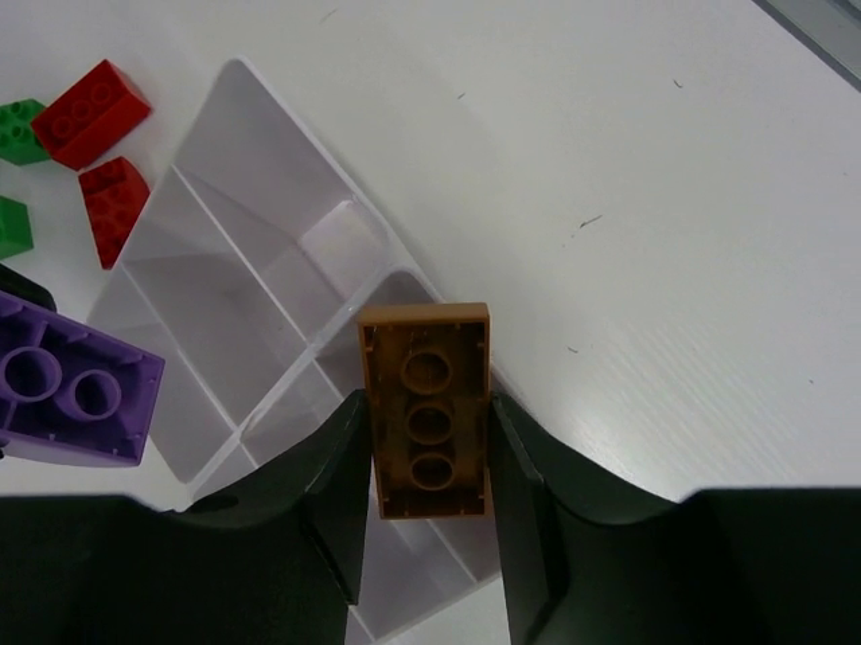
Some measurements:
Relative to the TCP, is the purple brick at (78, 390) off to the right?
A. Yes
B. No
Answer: B.
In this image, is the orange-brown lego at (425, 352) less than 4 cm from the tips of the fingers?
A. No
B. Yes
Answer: B.
